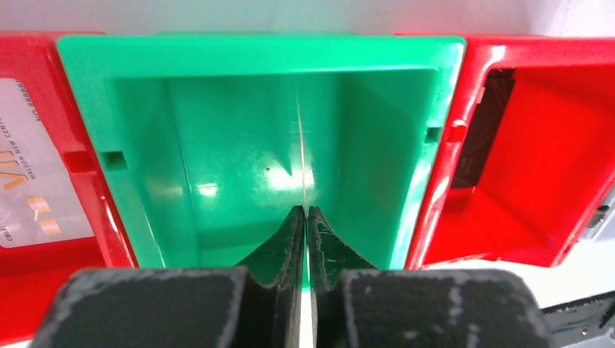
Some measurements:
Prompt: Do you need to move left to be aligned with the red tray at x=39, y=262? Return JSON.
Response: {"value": true}

